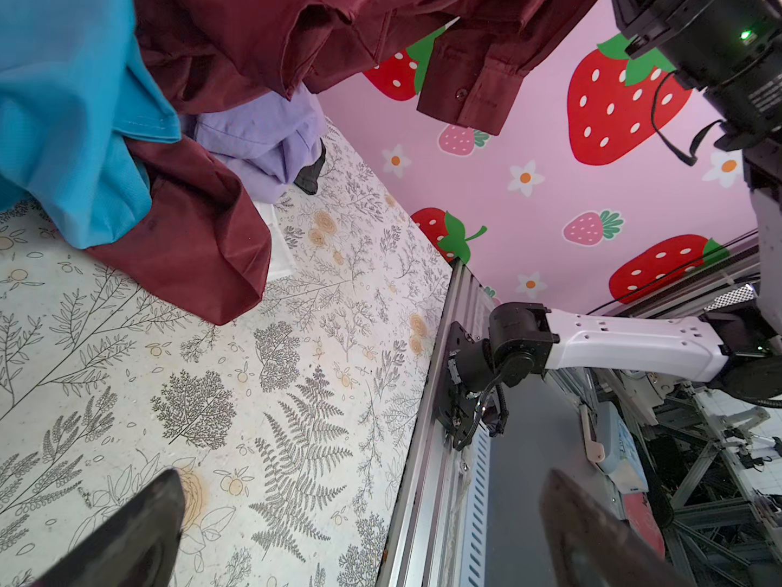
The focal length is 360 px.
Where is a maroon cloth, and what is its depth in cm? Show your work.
Location: (193, 251)
Edge pixels: (156, 296), (220, 164)
Size in pixels = sqrt((220 - 156)**2 + (296 - 164)**2) = 147 px
Physical size ~ 11.4 cm
Distance = focal length * physical size / size in pixels = 360 * 11.4 / 147 = 27.9 cm
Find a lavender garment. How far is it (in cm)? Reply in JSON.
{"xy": [262, 136], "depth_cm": 35.5}
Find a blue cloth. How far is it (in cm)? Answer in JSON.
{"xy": [20, 86], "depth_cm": 15.3}
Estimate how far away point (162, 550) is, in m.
0.086
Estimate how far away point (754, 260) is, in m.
0.602
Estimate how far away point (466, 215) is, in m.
0.737
